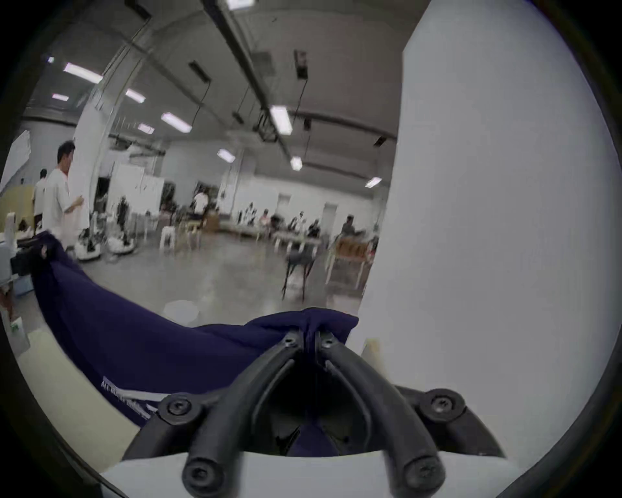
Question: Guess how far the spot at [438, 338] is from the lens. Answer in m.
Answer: 0.38 m.

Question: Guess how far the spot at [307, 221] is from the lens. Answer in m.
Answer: 6.59 m.

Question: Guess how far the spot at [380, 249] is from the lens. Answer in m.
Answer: 1.02 m.

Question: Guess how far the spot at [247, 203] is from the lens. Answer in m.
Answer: 6.57 m.

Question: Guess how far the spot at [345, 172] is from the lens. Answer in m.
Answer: 6.48 m.

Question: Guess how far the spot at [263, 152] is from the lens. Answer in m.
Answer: 6.46 m.

